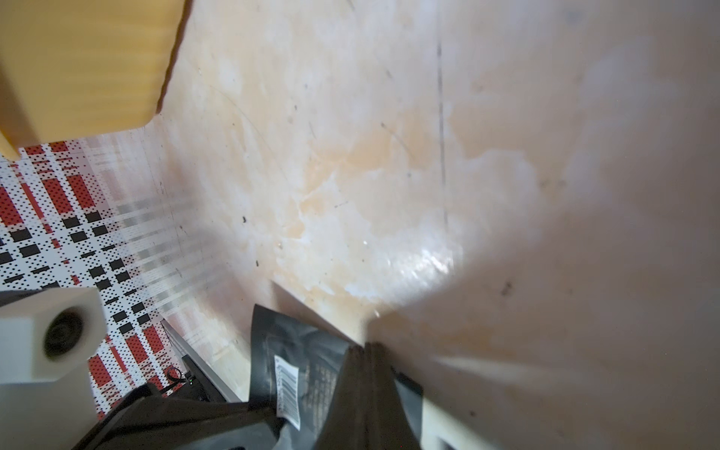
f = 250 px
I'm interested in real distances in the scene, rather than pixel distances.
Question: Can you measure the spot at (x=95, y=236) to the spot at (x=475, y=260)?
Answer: 81.6 cm

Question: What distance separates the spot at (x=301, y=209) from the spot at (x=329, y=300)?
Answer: 3.9 cm

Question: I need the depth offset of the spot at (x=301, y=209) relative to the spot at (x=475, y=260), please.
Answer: 3.8 cm

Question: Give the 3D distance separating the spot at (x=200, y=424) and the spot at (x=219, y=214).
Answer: 10.4 cm

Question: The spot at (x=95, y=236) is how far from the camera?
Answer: 57.5 cm

